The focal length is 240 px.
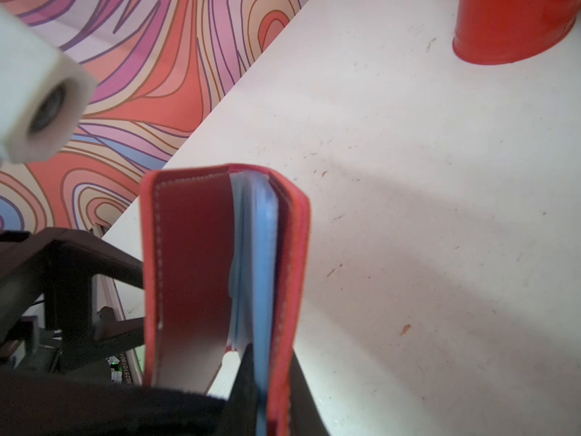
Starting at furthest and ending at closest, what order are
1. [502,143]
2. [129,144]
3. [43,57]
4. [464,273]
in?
[129,144] > [502,143] > [464,273] > [43,57]

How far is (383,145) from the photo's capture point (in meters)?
0.28

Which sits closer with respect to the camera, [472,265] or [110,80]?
[472,265]

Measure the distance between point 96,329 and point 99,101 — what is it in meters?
0.42

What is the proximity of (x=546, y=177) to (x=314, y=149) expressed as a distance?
0.20 meters

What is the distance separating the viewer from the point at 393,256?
0.22 m

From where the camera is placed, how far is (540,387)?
157 mm

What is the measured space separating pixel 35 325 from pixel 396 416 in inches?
8.74

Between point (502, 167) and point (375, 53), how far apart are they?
0.23 m

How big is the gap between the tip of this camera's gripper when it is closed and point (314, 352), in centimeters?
12.7

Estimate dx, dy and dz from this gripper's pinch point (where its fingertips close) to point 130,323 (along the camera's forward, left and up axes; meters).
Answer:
(0.036, 0.079, -0.006)

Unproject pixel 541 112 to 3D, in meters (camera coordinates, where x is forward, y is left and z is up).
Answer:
(0.231, -0.209, 0.084)

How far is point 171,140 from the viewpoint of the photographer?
48.2cm

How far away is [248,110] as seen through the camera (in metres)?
0.41

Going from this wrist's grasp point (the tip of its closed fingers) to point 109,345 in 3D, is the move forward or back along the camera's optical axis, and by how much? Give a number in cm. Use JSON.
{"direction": "forward", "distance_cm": 2.7}

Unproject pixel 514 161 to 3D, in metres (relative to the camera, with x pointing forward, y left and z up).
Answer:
(0.221, -0.180, 0.043)

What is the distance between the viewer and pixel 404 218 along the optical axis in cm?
23.1

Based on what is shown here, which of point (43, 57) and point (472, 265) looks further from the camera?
point (472, 265)

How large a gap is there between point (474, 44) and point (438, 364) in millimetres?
285

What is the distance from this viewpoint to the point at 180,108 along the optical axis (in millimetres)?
470

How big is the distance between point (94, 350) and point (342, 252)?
7.65 inches

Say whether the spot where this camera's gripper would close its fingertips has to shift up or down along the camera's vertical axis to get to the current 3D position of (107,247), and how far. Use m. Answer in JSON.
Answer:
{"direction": "up", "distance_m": 0.036}

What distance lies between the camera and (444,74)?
289mm

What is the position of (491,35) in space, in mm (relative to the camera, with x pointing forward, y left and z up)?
(254, -188, 162)

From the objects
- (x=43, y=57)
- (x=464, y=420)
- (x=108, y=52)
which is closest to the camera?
(x=43, y=57)

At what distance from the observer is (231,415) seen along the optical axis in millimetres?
60

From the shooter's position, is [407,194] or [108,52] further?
[108,52]
